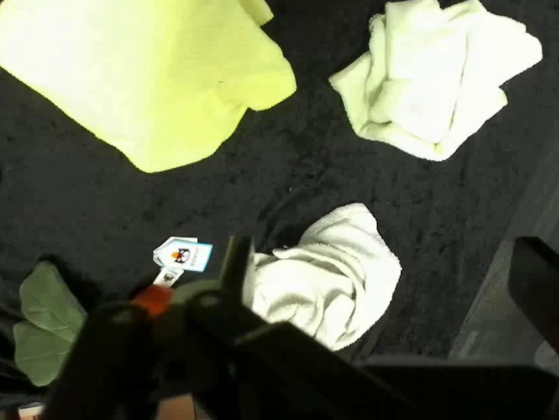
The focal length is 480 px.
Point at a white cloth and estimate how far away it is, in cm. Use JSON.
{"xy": [350, 262], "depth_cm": 46.3}
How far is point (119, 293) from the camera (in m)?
0.475
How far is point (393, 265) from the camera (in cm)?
48.2
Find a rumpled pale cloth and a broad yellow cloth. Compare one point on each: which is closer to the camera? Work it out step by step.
Rumpled pale cloth: at (435, 77), depth ~ 39.0 cm
Broad yellow cloth: at (134, 58), depth ~ 34.4 cm
Comparison: 34.4 < 39.0
Answer: broad yellow cloth
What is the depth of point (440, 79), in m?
0.392
